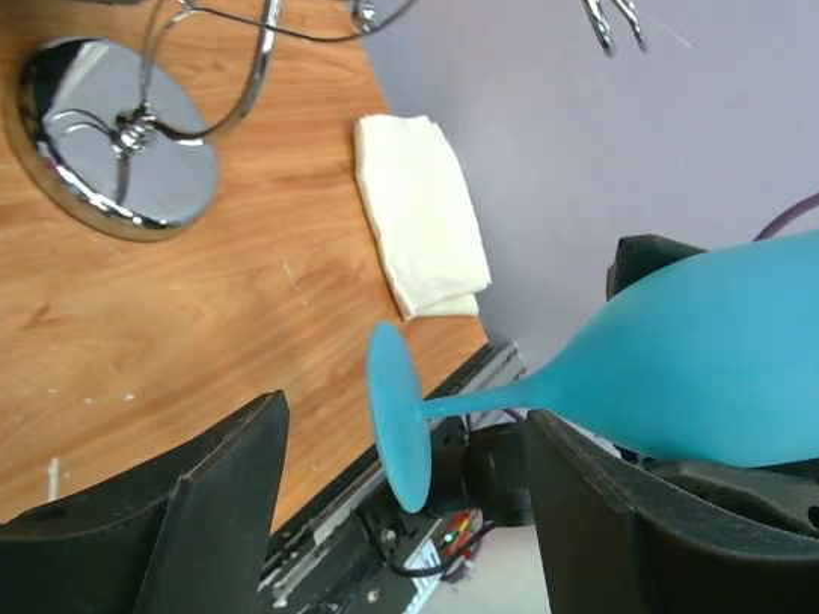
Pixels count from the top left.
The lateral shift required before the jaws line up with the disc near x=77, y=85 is 0.225 m left.
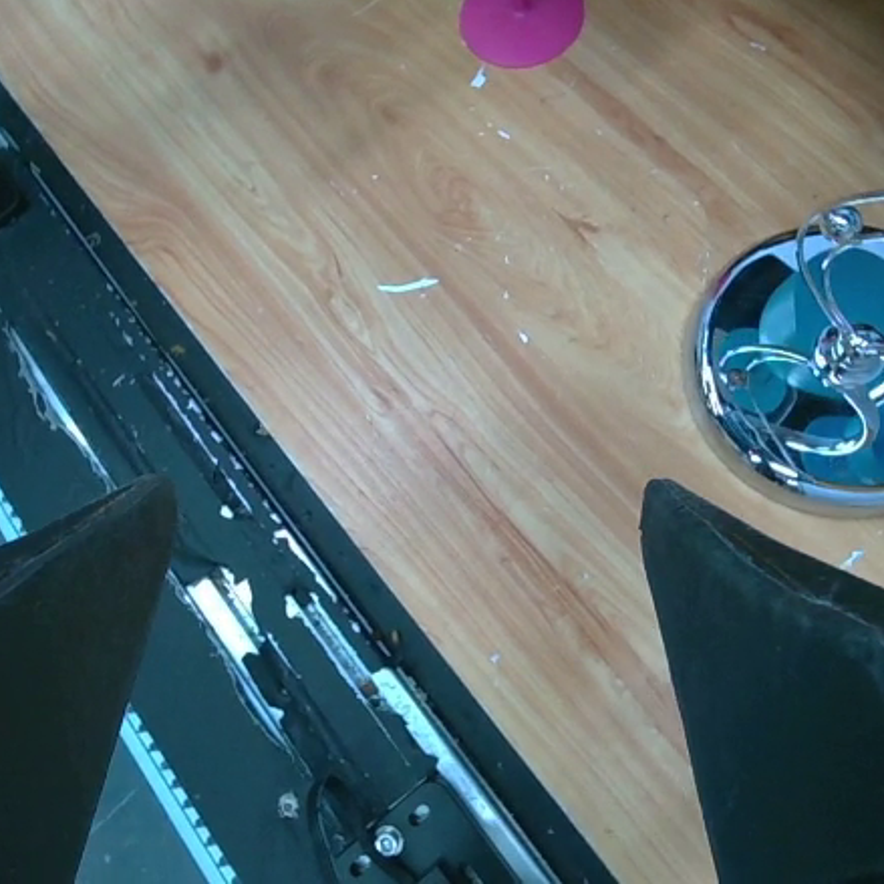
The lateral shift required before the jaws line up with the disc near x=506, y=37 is 0.047 m right.
